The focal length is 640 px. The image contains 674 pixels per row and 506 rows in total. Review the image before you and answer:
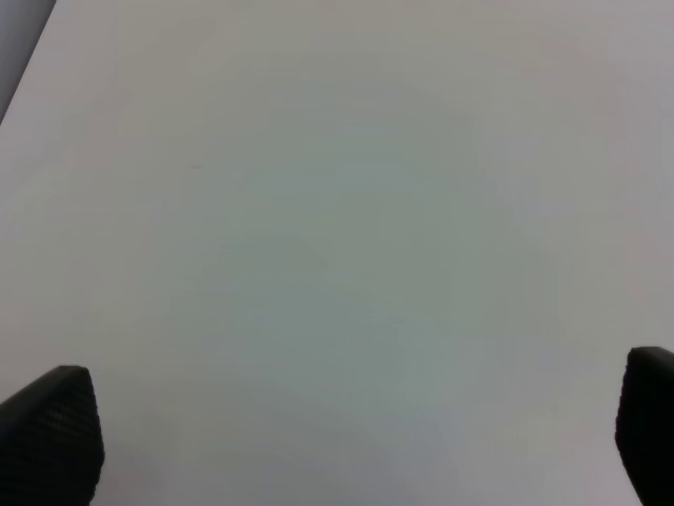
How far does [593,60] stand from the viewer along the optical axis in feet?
1.69

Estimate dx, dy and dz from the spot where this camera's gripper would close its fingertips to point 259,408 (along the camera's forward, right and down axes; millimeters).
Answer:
(247, -50, 60)

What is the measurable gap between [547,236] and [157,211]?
0.862 ft

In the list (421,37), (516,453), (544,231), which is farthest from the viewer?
(421,37)

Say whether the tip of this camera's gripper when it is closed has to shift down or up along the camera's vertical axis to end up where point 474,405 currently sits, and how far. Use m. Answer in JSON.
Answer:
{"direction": "down", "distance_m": 0.059}

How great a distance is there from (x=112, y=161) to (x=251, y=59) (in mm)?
138

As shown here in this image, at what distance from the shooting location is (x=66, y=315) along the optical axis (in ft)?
1.29

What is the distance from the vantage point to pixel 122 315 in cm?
39.5

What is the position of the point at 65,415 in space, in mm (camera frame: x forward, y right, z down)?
(106, -45, 27)

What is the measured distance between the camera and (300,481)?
347 millimetres

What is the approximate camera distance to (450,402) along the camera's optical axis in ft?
1.22

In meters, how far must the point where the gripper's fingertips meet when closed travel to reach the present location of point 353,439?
0.25

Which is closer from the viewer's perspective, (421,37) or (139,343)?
(139,343)

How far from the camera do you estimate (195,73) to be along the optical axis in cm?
50.0

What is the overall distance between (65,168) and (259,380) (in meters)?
0.21

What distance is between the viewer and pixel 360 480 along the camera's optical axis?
348mm

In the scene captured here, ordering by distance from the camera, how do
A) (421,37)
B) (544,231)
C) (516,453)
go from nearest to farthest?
1. (516,453)
2. (544,231)
3. (421,37)

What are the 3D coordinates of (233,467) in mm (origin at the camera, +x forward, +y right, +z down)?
(349, -58, 115)

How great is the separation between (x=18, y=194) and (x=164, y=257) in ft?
0.38

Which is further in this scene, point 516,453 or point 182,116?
point 182,116

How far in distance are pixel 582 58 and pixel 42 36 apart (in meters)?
0.43

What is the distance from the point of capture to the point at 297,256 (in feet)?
1.38

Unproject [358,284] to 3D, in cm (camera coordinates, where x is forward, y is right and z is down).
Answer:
(41.1, 1.2, 1.9)

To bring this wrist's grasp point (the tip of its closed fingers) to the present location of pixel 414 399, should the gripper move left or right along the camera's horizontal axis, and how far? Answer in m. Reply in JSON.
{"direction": "right", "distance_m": 0.039}

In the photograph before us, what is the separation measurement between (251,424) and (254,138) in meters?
0.21

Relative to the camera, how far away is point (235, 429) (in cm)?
36.0
